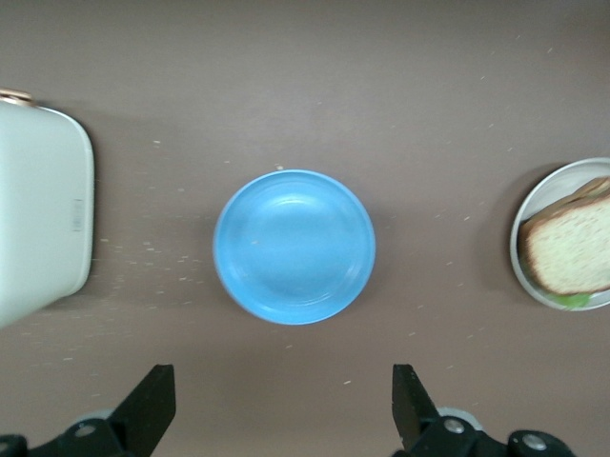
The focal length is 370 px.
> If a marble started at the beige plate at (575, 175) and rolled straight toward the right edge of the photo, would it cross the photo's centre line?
no
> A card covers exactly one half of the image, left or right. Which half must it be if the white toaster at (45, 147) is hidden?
left
